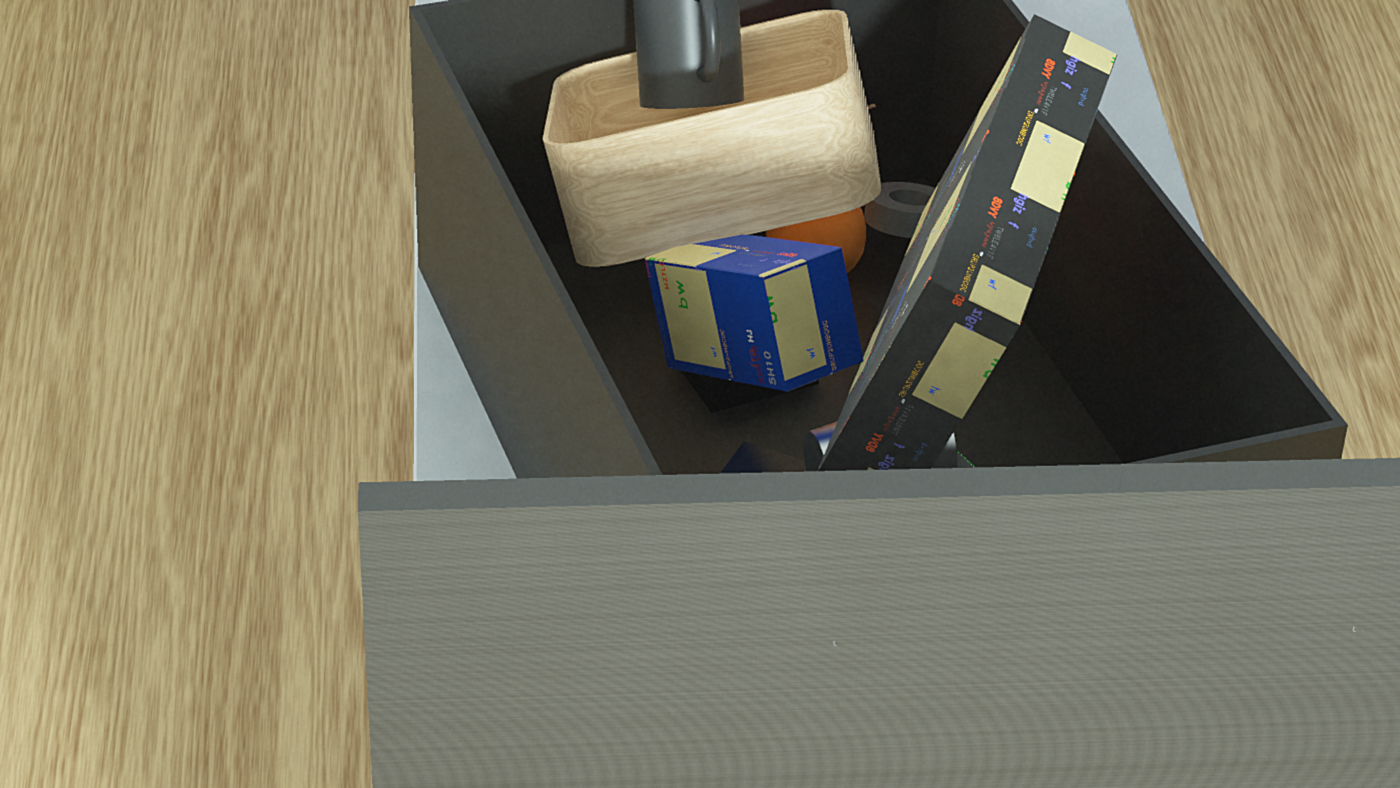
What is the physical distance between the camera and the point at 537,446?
2.074 meters

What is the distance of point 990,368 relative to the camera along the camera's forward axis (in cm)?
185.2

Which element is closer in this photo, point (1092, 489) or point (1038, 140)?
point (1092, 489)

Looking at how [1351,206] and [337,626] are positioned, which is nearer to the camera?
[337,626]

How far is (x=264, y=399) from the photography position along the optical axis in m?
3.306

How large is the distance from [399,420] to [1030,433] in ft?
3.968

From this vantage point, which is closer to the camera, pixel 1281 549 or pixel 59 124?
pixel 1281 549

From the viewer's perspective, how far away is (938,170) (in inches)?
94.68

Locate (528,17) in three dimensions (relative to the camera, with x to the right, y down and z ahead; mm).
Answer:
(-119, -261, 2229)

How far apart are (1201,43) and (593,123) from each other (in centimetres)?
178.6

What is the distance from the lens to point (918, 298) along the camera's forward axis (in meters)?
1.833

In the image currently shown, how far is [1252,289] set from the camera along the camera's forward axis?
11.479ft

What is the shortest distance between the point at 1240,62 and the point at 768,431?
5.972 ft

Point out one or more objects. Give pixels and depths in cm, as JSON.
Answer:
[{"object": "box", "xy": [973, 256], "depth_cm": 184.4}]

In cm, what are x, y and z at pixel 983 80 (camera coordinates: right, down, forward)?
(20.1, -22.2, 228.6)

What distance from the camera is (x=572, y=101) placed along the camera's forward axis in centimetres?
223.9

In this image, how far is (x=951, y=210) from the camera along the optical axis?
6.232ft

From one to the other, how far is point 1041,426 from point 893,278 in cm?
19.2
